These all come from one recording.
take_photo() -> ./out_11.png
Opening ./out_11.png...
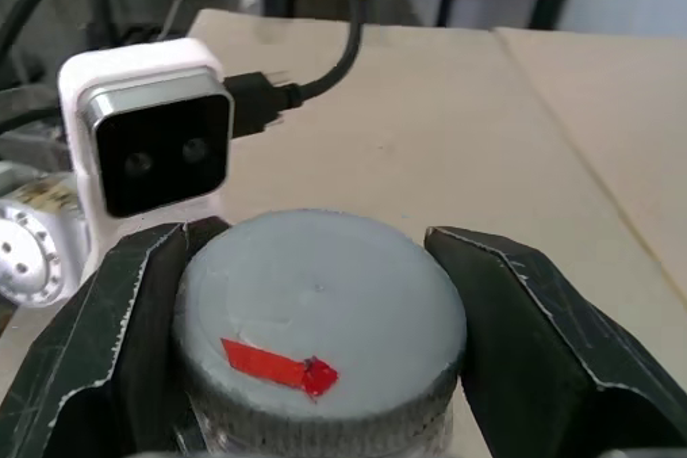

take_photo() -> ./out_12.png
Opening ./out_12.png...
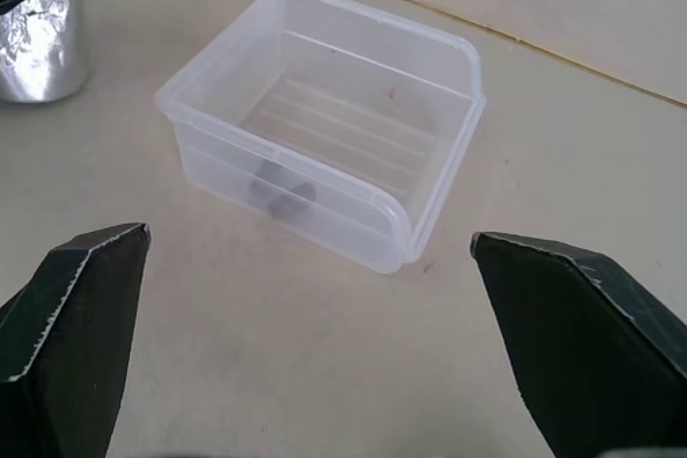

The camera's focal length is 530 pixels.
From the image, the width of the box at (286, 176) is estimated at 11.7 centimetres.
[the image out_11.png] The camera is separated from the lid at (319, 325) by 7.7 centimetres.
